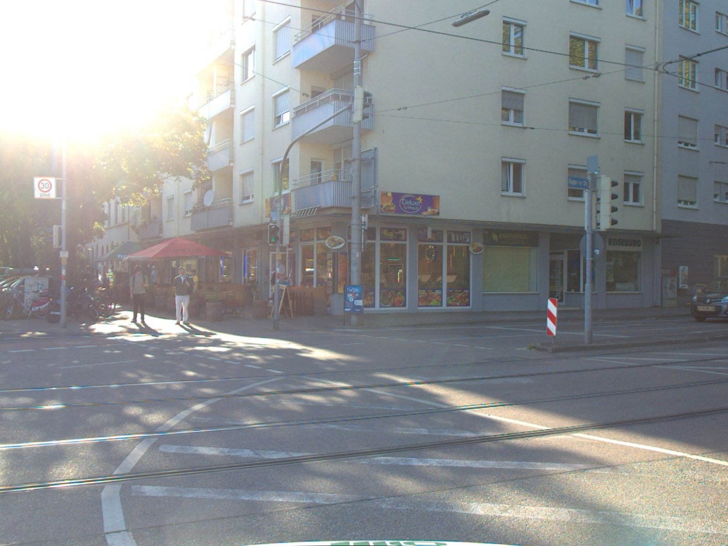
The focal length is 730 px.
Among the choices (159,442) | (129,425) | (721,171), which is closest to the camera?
(159,442)

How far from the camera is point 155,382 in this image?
10.8 metres

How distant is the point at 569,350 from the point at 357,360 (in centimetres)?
454

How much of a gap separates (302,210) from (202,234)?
9.32 metres

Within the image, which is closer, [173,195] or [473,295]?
[473,295]

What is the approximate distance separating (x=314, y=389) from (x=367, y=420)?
2.15 m

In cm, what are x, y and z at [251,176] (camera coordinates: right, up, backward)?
(-519, 424, -3374)

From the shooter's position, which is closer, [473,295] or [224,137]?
[473,295]

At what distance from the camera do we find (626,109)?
33.4 m

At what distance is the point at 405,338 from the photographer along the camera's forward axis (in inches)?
748

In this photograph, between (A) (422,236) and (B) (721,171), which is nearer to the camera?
(A) (422,236)

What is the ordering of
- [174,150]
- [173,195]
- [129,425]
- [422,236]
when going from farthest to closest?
[173,195]
[422,236]
[174,150]
[129,425]

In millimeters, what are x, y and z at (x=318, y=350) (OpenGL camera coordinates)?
(-967, -1577, -15626)

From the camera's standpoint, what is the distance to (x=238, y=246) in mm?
35041

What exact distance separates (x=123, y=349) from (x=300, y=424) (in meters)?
9.23

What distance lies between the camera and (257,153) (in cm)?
3278

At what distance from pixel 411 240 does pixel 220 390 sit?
718 inches

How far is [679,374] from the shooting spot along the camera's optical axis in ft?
38.9

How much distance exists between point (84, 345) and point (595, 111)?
2443 centimetres

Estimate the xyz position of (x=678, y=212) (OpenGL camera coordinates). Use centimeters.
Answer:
(1512, 277, -3563)

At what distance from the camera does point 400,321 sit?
24.8 m

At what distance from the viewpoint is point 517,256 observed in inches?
1228

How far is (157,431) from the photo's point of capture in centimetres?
747
